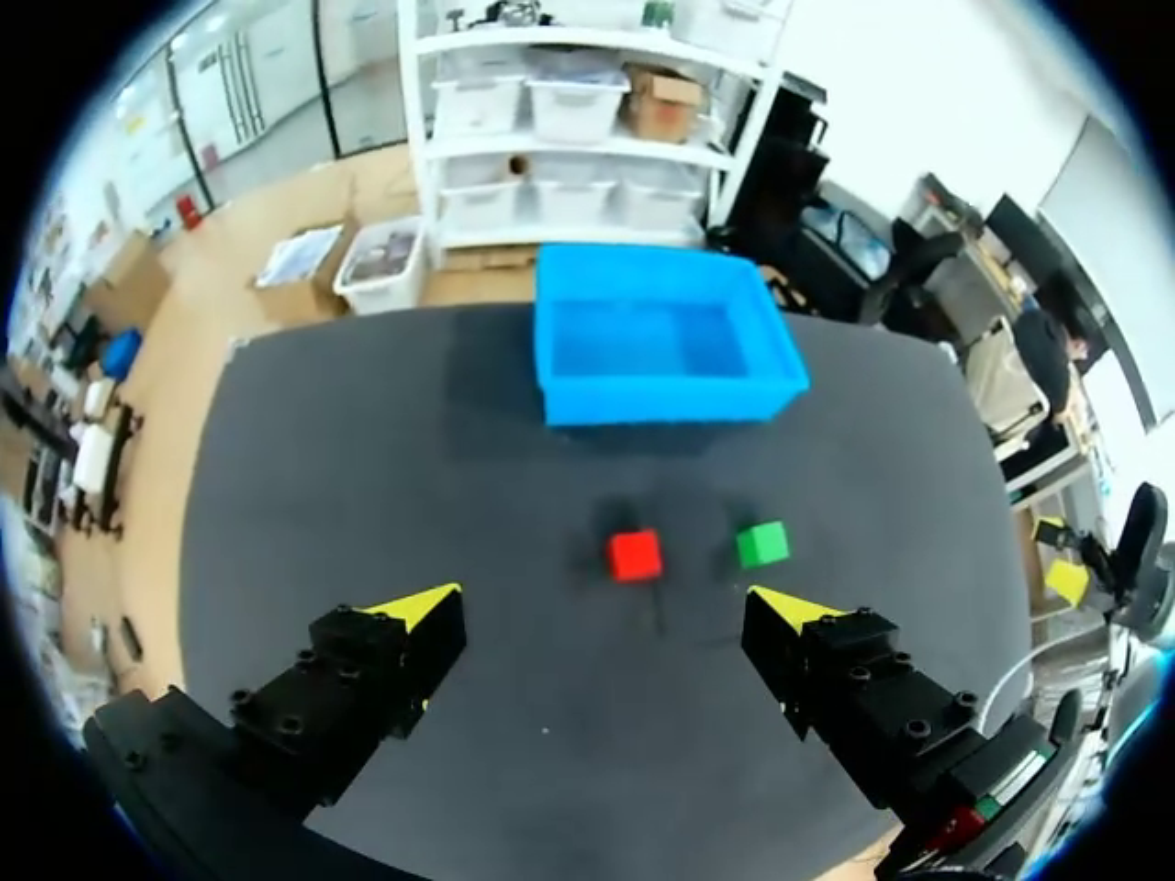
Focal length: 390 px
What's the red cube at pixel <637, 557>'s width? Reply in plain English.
The red cube at pixel <637, 557> measures 3.6 cm across.

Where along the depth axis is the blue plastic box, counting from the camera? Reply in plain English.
The blue plastic box lies at roughly 29.7 cm from the camera.

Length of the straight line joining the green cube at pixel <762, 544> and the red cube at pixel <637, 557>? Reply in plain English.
The straight-line distance between the green cube at pixel <762, 544> and the red cube at pixel <637, 557> is 10.2 cm.

